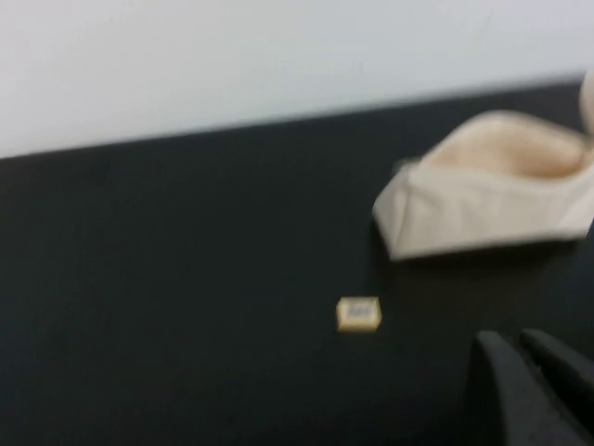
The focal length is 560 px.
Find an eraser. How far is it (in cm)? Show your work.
Position in the image: (357, 314)
Edge pixels: (337, 314), (381, 313)
Size in pixels = √((381 - 337)² + (314 - 313)²) = 44 px
Physical size ≈ 3.6 cm
Distance from the camera = focal length · physical size / size in pixels = 560 · 3.6 / 44 = 45.8 cm
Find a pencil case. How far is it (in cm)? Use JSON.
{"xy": [487, 200], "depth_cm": 45.5}
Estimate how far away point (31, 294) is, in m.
0.451
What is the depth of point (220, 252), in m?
0.492
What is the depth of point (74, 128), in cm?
57.5
